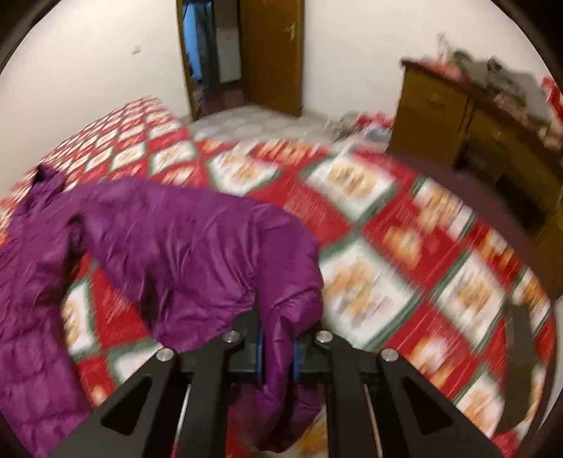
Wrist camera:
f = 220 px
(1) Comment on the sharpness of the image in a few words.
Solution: Somewhat soft and blurry
(2) is the camera less than 0.4 m away from the bed cover at (404, 247)
Return a boolean.
Solution: true
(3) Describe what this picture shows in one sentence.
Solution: A dark gripper is at a piece of purple fabric lying over a red, white and green diamond-patterned cloth, in a room with pale walls, an open doorway and wooden furniture.
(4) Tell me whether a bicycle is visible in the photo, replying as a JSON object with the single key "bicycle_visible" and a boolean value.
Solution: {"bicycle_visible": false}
